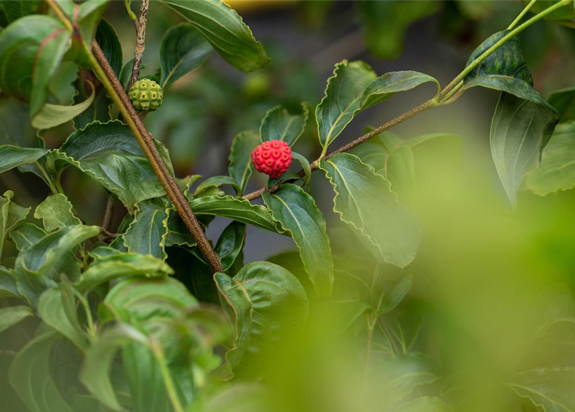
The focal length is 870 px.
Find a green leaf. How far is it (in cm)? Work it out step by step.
Location: (111, 161)
Endpoints: (66, 140), (164, 190)
Size in the image = √((164 - 66)² + (190 - 140)²) = 110 px
Physical size ≈ 5.3 cm
Distance from the camera = focal length × physical size / size in the image = 870 × 5.3 / 110 = 41.9 cm
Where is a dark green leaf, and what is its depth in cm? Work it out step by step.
Location: (261, 312)
Endpoints: (245, 376), (273, 264)
Size in the image = √((273 - 245)² + (376 - 264)²) = 115 px
Physical size ≈ 5.4 cm
Distance from the camera = focal length × physical size / size in the image = 870 × 5.4 / 115 = 40.9 cm
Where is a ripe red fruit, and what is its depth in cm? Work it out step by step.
Location: (272, 158)
Endpoints: (252, 161), (291, 154)
Size in the image = √((291 - 252)² + (161 - 154)²) = 40 px
Physical size ≈ 2.0 cm
Distance from the camera = focal length × physical size / size in the image = 870 × 2.0 / 40 = 43.5 cm
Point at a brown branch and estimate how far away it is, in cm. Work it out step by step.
Location: (156, 158)
Endpoints: (92, 42), (217, 270)
Size in the image = √((217 - 92)² + (270 - 42)²) = 260 px
Physical size ≈ 11.9 cm
Distance from the camera = focal length × physical size / size in the image = 870 × 11.9 / 260 = 39.8 cm
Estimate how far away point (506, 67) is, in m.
0.42
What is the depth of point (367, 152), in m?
0.48
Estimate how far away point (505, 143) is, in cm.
42.7
